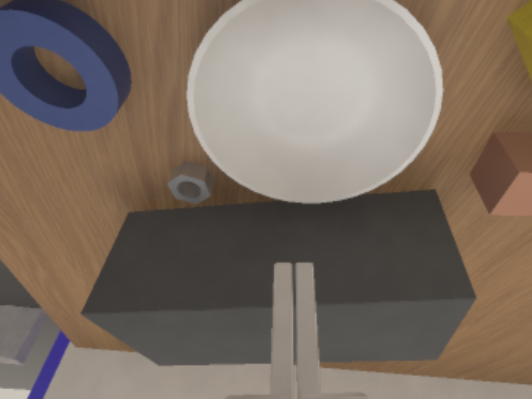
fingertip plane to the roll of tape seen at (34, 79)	0.103 m
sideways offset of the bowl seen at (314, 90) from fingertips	Right: 0.013 m
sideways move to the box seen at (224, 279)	Left: 0.044 m
